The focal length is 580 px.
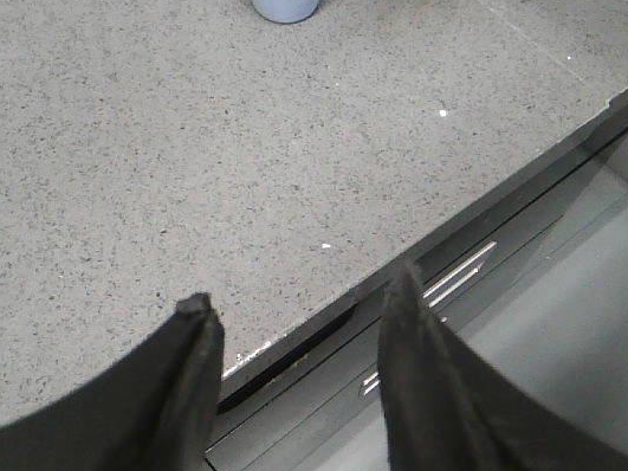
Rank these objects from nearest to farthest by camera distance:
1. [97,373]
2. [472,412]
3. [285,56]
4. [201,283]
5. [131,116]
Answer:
[472,412] → [97,373] → [201,283] → [131,116] → [285,56]

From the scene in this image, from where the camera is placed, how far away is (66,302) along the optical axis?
34.2cm

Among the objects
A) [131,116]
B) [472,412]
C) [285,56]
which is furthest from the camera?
[285,56]

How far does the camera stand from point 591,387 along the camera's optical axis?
3.967 feet

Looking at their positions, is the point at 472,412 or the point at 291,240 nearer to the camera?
the point at 472,412

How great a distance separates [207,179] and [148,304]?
0.092m

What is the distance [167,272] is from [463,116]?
23.2cm

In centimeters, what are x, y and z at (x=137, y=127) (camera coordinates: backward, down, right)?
(-40.4, -7.6, -12.3)

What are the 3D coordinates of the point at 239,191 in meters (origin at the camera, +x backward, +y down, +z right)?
(-0.381, -0.029, -0.049)

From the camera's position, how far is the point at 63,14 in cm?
45.5

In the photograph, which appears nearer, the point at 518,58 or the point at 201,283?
the point at 201,283

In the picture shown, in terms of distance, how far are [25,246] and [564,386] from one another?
1134 mm

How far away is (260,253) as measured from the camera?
1.180 feet

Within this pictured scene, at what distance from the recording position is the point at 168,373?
87mm

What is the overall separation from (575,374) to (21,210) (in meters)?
1.157

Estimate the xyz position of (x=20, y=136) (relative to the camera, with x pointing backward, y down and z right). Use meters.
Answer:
(-0.397, -0.068, -0.201)

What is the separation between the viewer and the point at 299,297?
13.64 inches

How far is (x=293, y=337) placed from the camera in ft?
1.151

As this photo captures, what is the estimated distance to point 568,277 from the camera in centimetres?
132.2

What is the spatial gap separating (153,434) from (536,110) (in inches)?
15.89

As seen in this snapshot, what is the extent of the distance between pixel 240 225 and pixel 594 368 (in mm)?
1099

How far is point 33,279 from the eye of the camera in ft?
1.142

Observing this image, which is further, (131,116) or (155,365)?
(131,116)
